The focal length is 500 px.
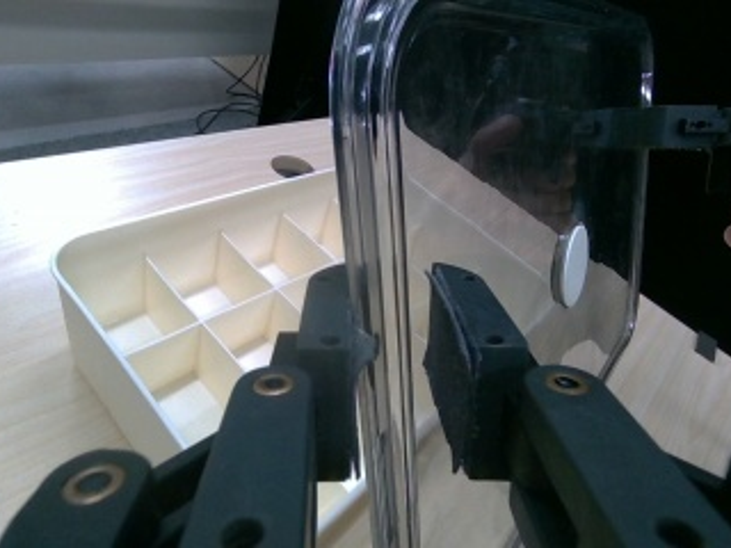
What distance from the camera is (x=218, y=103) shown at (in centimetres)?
193.2

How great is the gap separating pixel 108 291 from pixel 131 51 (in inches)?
55.68

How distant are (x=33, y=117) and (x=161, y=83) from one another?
523mm

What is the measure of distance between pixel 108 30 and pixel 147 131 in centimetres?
38.1

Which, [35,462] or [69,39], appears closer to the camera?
[35,462]

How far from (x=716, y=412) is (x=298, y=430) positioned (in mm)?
555

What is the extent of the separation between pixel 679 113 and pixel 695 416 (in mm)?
310

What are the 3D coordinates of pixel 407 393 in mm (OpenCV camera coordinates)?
(8, 22, 92)

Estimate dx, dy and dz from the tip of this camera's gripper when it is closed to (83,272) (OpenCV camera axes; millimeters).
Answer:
(-167, -8, 163)

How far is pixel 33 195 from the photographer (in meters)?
0.381

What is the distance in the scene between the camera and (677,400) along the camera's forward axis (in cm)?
47.2

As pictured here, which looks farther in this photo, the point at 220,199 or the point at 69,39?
the point at 69,39

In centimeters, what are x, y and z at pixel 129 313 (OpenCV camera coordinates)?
(-15.6, 2.6, 32.0)

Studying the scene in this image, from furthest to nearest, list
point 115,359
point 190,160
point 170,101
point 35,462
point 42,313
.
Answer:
point 170,101
point 190,160
point 42,313
point 35,462
point 115,359

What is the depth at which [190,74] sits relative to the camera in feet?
6.522

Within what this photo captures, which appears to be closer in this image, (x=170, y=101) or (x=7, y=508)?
(x=7, y=508)

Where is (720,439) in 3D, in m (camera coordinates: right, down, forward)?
(0.318, 0.149, 0.455)

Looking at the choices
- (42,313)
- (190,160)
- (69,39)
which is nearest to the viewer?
(42,313)

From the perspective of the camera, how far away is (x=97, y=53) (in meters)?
1.367

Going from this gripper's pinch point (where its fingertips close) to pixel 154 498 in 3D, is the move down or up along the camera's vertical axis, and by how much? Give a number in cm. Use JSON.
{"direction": "down", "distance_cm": 1.9}

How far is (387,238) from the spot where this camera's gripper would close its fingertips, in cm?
3.6

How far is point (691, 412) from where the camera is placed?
1.535ft

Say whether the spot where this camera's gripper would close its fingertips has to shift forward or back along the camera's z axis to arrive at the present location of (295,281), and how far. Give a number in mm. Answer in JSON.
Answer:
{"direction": "forward", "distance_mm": 224}

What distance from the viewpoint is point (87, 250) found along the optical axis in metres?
0.270

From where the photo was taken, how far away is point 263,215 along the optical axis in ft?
1.219

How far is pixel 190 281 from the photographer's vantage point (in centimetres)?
34.8

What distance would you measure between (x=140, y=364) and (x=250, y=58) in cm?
199.1
